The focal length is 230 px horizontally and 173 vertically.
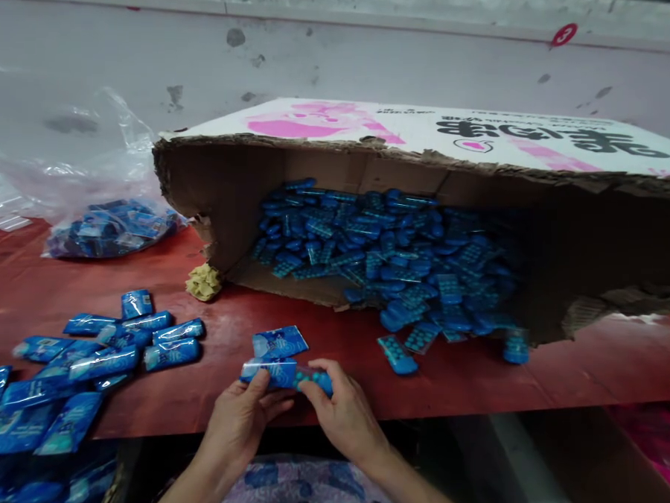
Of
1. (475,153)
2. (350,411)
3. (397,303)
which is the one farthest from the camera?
(397,303)

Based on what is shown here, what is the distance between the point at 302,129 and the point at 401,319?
385mm

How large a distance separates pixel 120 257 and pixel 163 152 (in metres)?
0.444

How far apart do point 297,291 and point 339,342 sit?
142 mm

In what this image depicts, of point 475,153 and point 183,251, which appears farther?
point 183,251

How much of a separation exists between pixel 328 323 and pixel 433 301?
0.196 m

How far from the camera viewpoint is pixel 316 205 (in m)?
0.520

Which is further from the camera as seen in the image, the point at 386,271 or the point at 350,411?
the point at 386,271

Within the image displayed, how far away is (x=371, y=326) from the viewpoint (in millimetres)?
424

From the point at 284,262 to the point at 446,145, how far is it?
375mm

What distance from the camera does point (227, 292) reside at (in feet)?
1.449

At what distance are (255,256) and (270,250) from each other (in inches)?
1.52

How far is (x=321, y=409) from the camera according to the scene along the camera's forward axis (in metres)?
0.256

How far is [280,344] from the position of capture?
371 mm

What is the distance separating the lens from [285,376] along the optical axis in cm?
28.7

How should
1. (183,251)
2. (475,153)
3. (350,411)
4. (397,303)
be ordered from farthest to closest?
(183,251)
(397,303)
(350,411)
(475,153)

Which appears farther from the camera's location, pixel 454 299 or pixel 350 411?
pixel 454 299

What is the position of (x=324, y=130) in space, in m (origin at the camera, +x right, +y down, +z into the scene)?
(-0.012, -0.171, 0.244)

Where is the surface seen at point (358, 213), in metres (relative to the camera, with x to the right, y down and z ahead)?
(0.045, -0.101, 0.478)

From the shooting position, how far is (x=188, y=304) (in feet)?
1.359

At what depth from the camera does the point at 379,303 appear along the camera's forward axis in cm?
45.0

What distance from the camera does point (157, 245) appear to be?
53.4 centimetres

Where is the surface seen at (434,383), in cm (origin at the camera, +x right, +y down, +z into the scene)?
(14.5, 26.1, 36.3)
